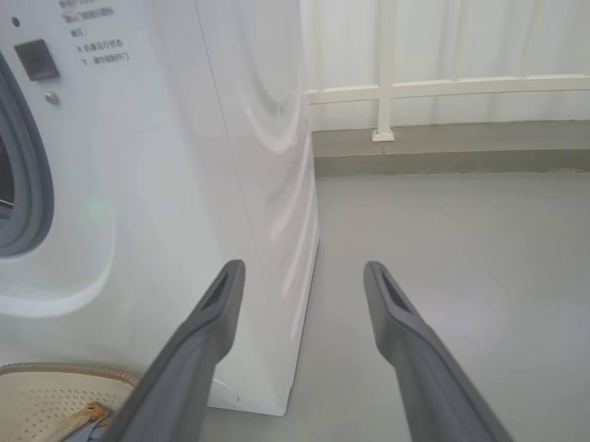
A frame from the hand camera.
dist point (587, 320) to the white railing at (492, 83) (centimetres): 76.0
range delta the white railing at (492, 83) minus point (87, 318) (centimetres): 62.6
depth at point (402, 134) (centimetres): 110.7
depth at point (37, 326) (centimetres): 35.5
